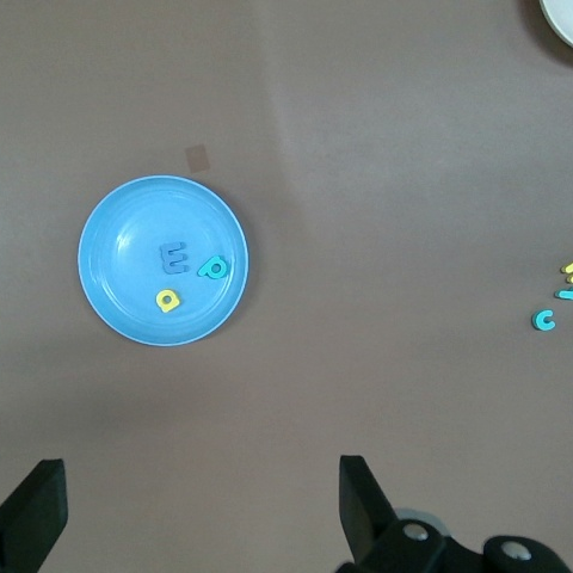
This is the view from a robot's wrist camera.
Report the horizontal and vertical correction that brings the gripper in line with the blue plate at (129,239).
Left: 4.5 in; up: 3.6 in.
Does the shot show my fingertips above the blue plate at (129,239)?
No.
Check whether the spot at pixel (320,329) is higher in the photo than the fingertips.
Yes.
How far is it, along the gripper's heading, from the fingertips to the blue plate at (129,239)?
Approximately 15.7 in.
